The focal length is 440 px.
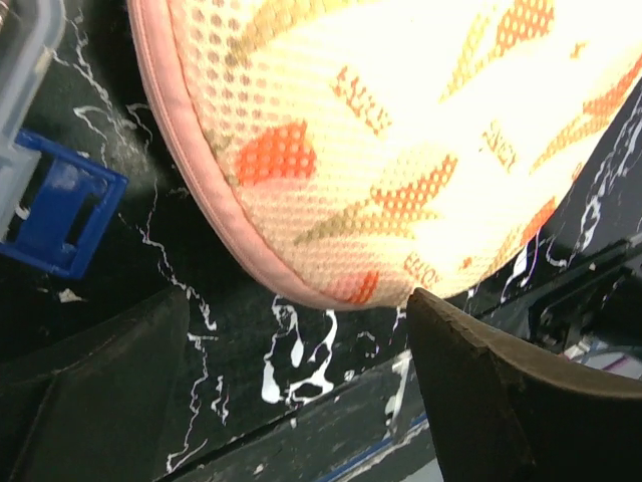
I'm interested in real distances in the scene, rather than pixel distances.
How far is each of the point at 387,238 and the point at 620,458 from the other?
8.5 cm

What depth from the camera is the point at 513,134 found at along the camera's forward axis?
0.14m

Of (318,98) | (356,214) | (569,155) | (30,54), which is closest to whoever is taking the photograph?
(30,54)

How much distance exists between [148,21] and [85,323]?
9.5 cm

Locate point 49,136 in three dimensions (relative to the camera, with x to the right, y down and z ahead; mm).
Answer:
(-70, -27, 108)

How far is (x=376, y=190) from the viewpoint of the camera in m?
0.12

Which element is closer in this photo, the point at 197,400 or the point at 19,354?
the point at 19,354

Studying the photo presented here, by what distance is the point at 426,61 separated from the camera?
0.352ft

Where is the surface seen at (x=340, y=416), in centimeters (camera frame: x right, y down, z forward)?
(1.1, 9.6, 23.7)

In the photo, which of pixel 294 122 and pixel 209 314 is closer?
pixel 294 122

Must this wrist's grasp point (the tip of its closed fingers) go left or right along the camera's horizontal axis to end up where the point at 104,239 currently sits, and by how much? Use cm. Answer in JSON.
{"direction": "left", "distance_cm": 5.6}

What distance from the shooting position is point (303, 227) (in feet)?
0.38

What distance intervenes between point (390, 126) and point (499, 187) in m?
0.05

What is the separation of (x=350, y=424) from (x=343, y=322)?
3.09 inches

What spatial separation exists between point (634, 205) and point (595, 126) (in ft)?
0.79

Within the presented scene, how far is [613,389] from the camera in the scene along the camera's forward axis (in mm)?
67

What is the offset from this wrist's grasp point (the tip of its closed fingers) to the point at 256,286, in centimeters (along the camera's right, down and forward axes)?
(-1.6, -0.2, 1.7)

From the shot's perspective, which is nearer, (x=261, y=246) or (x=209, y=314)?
(x=261, y=246)

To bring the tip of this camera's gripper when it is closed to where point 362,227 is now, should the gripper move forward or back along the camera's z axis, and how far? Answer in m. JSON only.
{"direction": "back", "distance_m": 0.022}

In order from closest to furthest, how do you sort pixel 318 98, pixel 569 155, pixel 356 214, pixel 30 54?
pixel 30 54 < pixel 318 98 < pixel 356 214 < pixel 569 155

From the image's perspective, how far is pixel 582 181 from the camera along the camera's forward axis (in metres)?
0.28

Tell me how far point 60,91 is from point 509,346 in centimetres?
12.3

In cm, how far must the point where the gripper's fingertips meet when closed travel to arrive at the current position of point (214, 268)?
3.1

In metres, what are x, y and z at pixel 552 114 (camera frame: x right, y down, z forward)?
(0.074, -0.040, 0.141)

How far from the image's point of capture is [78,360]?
3.22 inches

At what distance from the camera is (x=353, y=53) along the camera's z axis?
97mm

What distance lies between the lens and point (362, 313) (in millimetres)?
209
